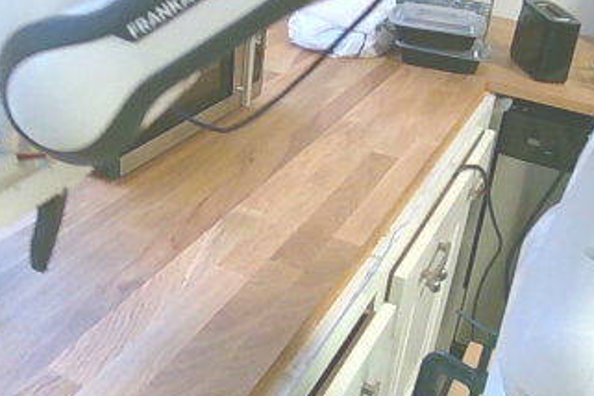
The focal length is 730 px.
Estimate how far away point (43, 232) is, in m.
0.707
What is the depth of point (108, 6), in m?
0.506
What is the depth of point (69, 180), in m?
0.680
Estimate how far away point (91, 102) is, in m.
0.447
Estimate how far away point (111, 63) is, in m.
0.442
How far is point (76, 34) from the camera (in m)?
0.444
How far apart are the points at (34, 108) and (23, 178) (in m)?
0.180
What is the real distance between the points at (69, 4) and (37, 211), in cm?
24.7
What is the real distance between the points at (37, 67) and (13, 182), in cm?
18.7
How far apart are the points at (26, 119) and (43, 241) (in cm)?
28.5
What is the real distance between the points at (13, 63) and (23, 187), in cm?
18.2
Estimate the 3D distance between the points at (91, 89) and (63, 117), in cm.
2.6
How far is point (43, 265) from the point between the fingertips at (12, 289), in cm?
4.0
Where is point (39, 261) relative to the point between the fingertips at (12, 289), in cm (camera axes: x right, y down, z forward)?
1.6, -2.2, 3.0
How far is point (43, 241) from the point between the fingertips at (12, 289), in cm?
5.3
